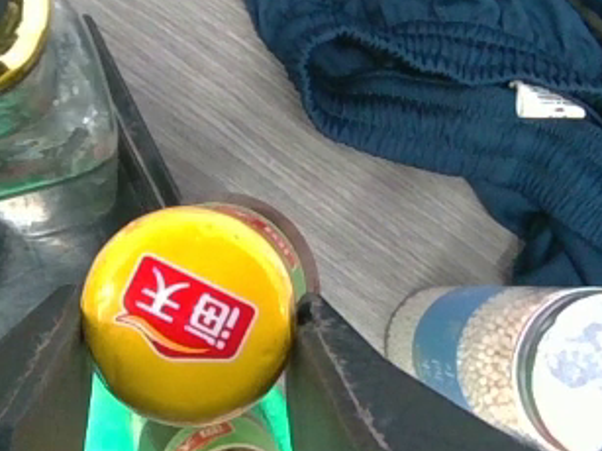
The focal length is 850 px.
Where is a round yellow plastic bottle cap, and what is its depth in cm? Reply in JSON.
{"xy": [185, 302], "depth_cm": 12.6}
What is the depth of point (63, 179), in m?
0.238
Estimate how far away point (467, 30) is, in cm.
40.3
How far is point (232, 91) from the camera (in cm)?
42.8
